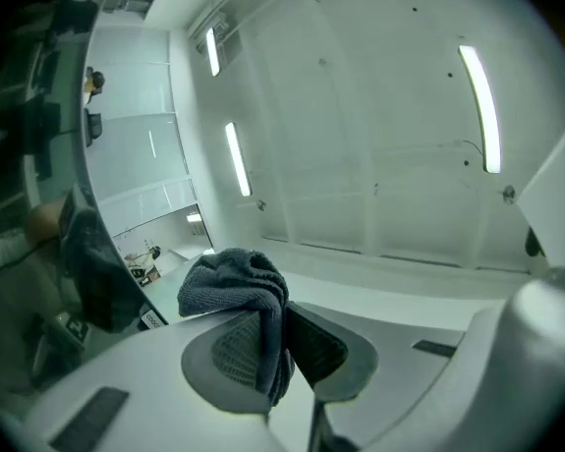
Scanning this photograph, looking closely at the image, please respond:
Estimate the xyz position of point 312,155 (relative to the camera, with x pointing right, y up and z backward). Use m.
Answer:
(0.484, 1.102, -2.197)

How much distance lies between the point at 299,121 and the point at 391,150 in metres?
1.402

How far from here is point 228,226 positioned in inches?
109.68

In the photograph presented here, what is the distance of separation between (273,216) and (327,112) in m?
2.178

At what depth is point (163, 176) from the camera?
5.866 feet

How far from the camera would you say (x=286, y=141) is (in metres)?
2.327

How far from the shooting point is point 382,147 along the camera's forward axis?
1598mm

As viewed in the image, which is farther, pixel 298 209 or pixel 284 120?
pixel 298 209

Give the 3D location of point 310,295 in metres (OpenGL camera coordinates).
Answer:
(0.301, -0.740, -1.484)

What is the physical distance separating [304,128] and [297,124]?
14.0cm

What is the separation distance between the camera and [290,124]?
215.6 cm

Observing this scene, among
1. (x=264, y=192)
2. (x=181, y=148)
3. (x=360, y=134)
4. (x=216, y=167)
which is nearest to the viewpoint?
(x=360, y=134)

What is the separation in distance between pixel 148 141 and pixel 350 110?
287.1 cm

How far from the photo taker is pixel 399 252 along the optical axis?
190.4 centimetres

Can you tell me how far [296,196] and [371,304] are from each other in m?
2.037

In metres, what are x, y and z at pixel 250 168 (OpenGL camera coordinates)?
(-0.678, 1.231, -2.997)

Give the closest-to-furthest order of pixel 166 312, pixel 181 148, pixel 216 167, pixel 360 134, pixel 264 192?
pixel 166 312 < pixel 360 134 < pixel 181 148 < pixel 216 167 < pixel 264 192

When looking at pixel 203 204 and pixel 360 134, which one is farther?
pixel 203 204

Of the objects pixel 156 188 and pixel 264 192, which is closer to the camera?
pixel 156 188

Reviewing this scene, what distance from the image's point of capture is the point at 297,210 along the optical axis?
2.783m

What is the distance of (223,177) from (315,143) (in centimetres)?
177.3

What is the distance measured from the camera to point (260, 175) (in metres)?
2.926

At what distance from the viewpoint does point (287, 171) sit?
255.3 cm
